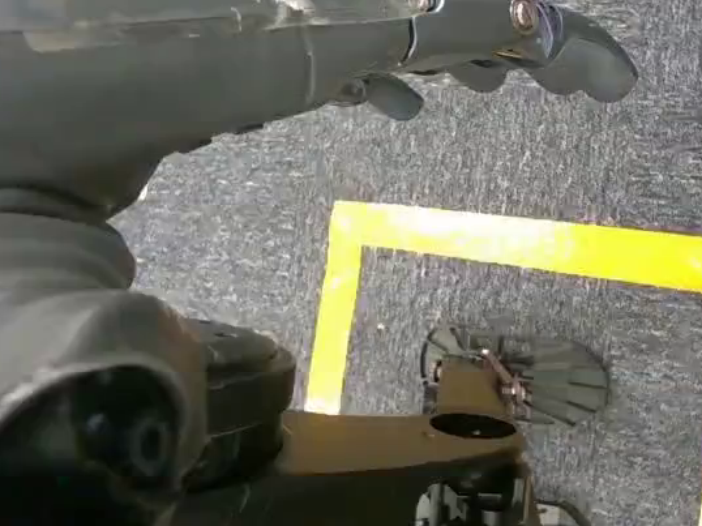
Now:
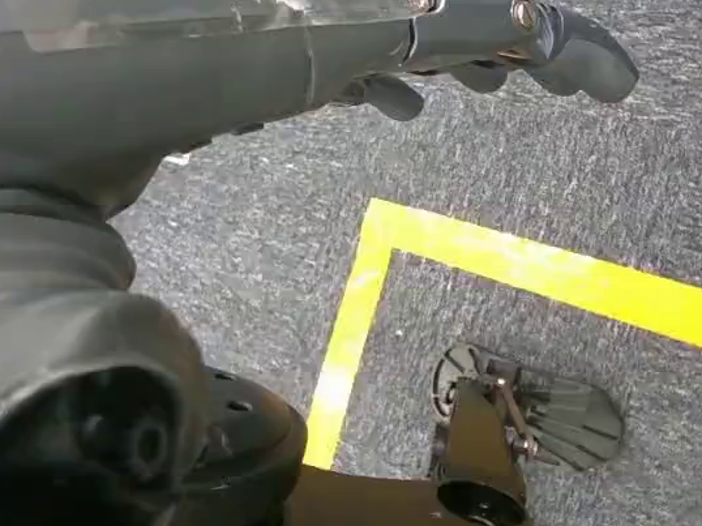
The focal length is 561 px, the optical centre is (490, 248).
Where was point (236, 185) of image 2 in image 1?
[198, 211]
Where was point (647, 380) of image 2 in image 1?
[624, 328]
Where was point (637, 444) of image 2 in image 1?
[623, 391]
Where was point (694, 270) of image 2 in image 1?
[652, 216]
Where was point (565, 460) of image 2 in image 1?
[558, 417]
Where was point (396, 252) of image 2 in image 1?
[366, 249]
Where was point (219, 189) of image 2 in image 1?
[182, 218]
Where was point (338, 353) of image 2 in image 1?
[323, 357]
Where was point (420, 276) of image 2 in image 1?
[393, 267]
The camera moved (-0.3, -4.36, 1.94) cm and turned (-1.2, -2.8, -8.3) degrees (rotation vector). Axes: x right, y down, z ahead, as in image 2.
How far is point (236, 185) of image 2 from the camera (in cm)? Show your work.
In image 1: (198, 211)
Lens distortion: small
With the camera's turn undone = (198, 211) rotated by (1.2, 2.8, 8.3) degrees = (240, 161)
Disparity in y = 161 - 185 = -24 px
Pixels from centre = 161 - 248 = -87 px
Depth = (focal length * move down - pixels from centre * move ahead) / disparity = (561 * (-4.36) - (-87) * 1.94) / (-24) = (-2445.96 - (-168.78)) / (-24) = -2277.18 / (-24) = 94.9 cm
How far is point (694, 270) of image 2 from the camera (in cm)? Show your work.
In image 1: (652, 216)
Lens distortion: small
With the camera's turn undone = (652, 216) rotated by (1.2, 2.8, 8.3) degrees = (686, 230)
Disparity in y = 230 - 270 = -40 px
Pixels from centre = 230 - 248 = -18 px
Depth = (focal length * move down - pixels from centre * move ahead) / disparity = (561 * (-4.36) - (-18) * 1.94) / (-40) = (-2445.96 - (-34.92)) / (-40) = -2411.04 / (-40) = 60.3 cm
